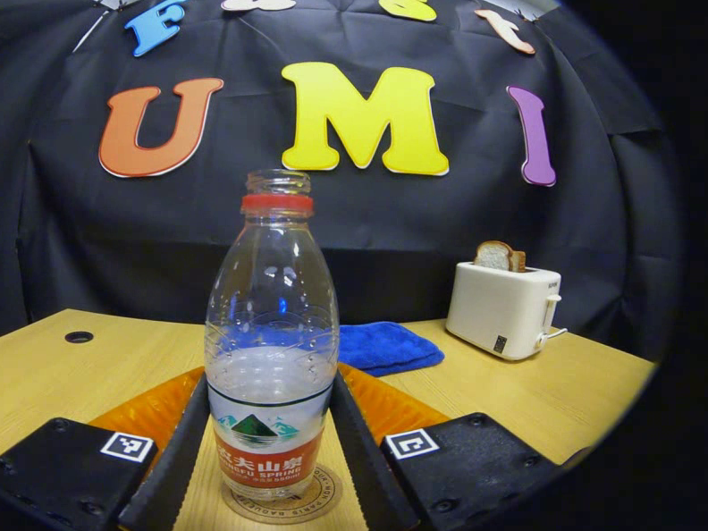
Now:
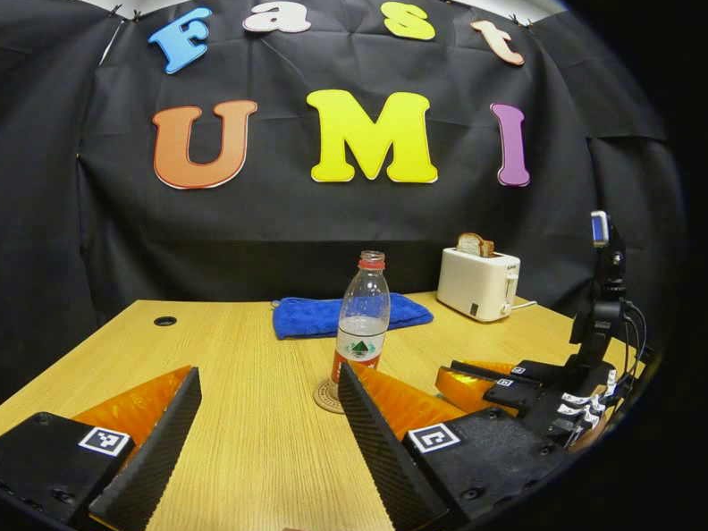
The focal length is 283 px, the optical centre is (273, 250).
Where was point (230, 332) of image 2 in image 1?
[151, 359]
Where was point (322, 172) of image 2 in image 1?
[296, 158]
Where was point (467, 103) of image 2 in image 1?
[478, 86]
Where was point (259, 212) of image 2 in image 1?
[210, 206]
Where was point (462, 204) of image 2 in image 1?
[480, 205]
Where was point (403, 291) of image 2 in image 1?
[400, 320]
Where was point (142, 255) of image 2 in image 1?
[79, 256]
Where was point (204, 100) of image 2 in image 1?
[166, 80]
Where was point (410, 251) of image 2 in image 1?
[411, 265]
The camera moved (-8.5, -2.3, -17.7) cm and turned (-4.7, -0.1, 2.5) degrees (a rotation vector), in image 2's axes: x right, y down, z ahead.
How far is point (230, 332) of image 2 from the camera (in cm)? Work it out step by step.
Same point in image 1: (151, 359)
Lens distortion: too large to triangulate
Depth by eye ~ 53.1 cm
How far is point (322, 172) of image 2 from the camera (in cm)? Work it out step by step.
Same point in image 1: (296, 158)
Lens distortion: too large to triangulate
Depth by eye ~ 65.5 cm
